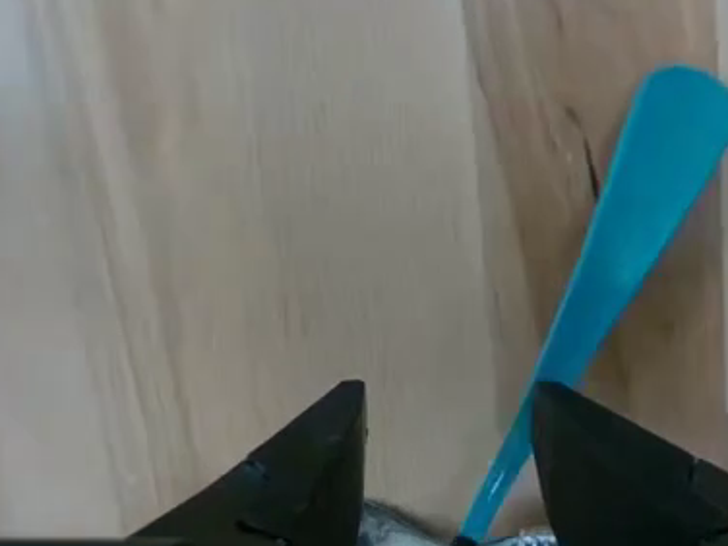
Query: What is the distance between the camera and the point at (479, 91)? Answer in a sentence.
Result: The camera is 4.6 inches from the point at (479, 91).
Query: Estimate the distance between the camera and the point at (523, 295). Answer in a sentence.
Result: It's 4.7 inches away.
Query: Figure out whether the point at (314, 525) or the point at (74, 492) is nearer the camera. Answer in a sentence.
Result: I'd say the point at (314, 525).
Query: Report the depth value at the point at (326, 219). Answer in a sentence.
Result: Its depth is about 4.9 inches.
